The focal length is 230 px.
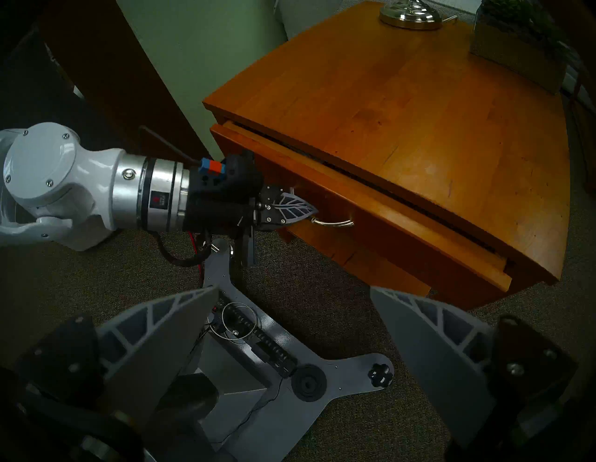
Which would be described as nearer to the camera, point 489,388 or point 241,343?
point 489,388

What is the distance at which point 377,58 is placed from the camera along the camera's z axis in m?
0.359

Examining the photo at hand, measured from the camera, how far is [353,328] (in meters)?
0.726

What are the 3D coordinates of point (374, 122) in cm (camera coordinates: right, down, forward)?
(10.6, -13.9, 28.4)

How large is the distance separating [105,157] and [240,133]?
216mm

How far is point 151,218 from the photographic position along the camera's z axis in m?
0.202

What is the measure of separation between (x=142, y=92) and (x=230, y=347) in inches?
30.72

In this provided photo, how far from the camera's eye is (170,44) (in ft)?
1.791

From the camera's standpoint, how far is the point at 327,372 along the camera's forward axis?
60.3 cm

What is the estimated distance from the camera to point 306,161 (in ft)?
1.005

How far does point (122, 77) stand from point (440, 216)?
76.4cm

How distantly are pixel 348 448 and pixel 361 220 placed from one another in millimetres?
735

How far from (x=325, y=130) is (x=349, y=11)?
49.8 centimetres

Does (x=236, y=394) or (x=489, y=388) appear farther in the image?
(x=236, y=394)

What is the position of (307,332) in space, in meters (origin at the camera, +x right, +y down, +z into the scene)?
(0.044, 0.348, 0.747)

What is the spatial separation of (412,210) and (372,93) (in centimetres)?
19.2

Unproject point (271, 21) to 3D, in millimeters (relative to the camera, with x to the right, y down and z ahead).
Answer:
(-90, -822, 775)

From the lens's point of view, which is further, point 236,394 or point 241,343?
point 241,343

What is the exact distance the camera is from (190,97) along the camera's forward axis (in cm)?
68.9

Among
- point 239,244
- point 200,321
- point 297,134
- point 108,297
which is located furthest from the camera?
point 108,297

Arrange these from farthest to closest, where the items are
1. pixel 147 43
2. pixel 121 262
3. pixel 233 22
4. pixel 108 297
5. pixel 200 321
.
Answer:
pixel 121 262 > pixel 108 297 > pixel 233 22 > pixel 147 43 > pixel 200 321

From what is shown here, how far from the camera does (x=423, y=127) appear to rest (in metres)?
0.267

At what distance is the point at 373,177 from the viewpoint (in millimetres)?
253
